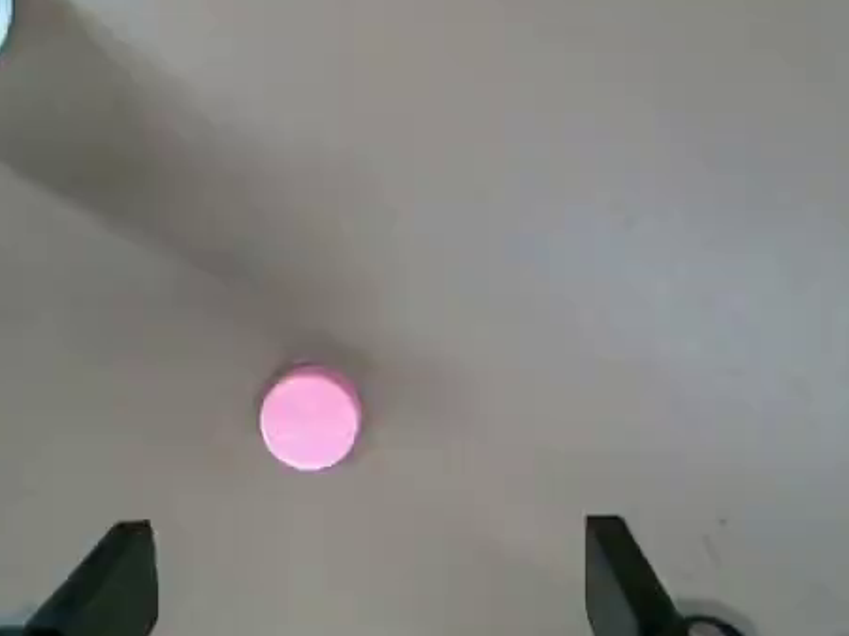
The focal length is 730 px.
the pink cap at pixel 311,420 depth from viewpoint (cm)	29
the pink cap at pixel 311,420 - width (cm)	4
